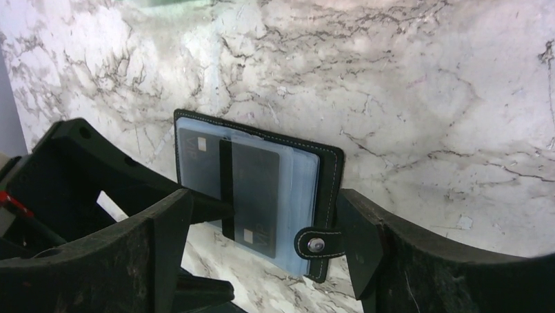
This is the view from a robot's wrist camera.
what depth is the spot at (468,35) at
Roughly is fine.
0.13 m
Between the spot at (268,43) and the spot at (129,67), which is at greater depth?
the spot at (129,67)
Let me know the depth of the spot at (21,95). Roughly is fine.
0.51 m
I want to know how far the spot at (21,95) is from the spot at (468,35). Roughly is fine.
0.65 m
